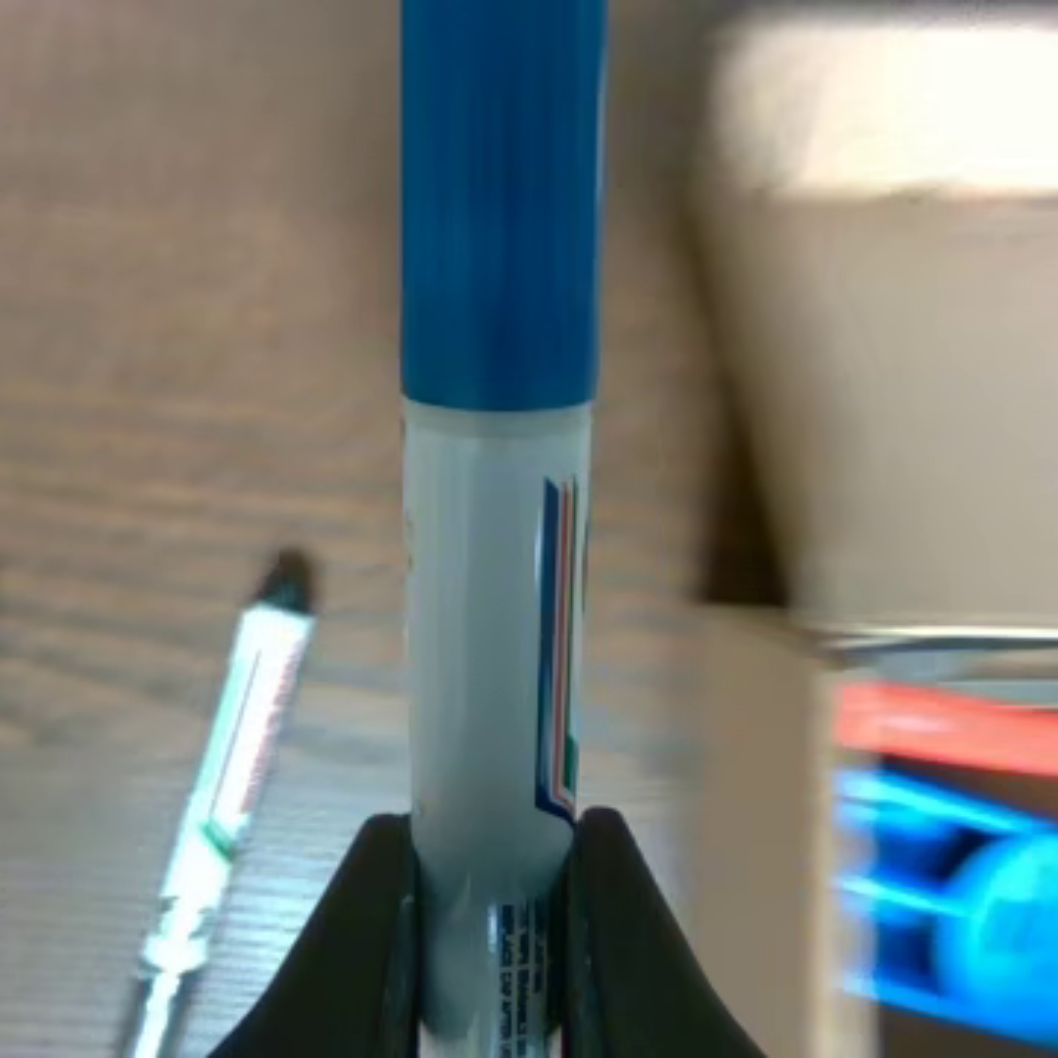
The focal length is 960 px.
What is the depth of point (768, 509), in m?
0.25
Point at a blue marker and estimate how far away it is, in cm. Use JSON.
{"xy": [504, 57], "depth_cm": 6.6}
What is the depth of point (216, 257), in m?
0.25
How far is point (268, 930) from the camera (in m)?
0.25
